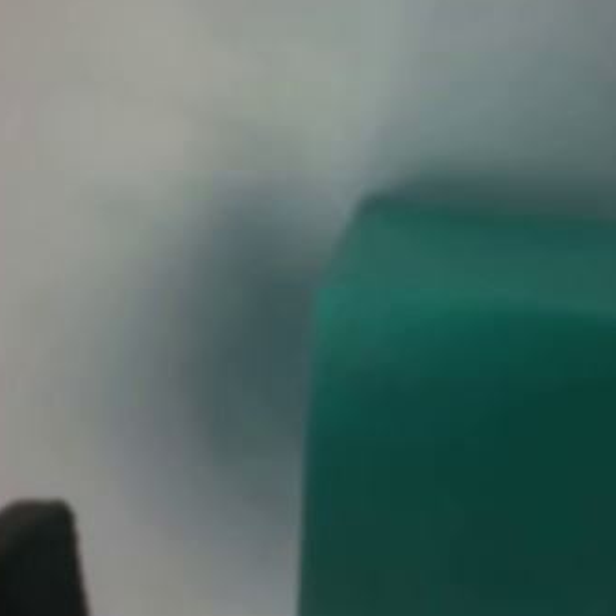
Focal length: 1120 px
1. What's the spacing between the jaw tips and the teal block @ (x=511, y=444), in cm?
2 centimetres
